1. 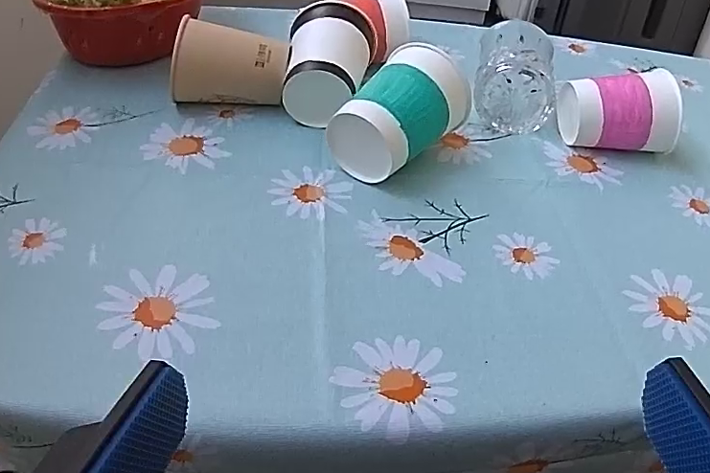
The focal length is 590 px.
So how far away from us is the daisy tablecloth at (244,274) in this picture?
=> About 32.1 cm
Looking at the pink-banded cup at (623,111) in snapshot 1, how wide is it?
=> About 6.4 cm
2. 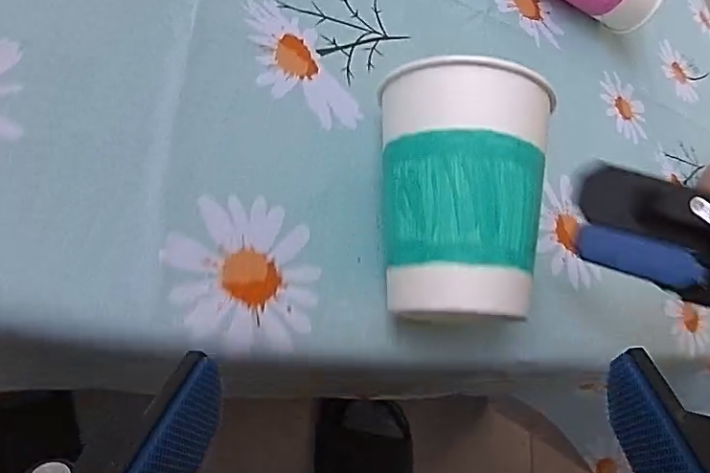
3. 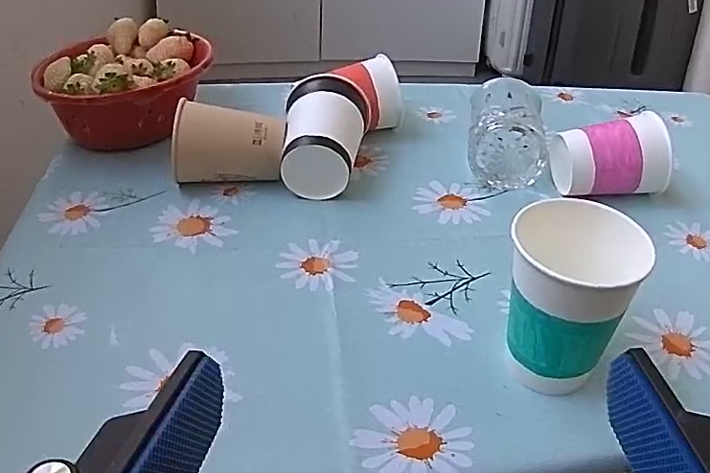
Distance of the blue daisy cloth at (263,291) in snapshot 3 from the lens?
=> About 37.2 cm
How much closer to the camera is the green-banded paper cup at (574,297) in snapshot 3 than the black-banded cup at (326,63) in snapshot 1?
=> 15.1 cm
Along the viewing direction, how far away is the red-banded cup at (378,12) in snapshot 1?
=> About 50.4 cm
